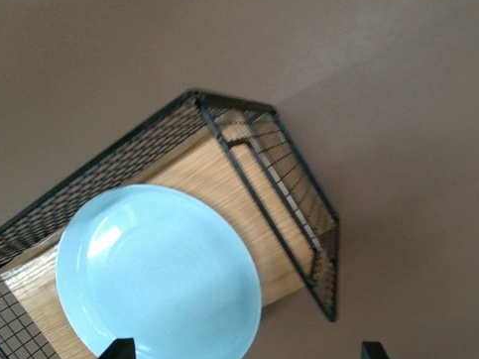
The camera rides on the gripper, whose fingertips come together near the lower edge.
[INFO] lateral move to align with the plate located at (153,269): Left by 9.7 centimeters.
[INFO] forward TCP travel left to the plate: 17.2 centimeters.
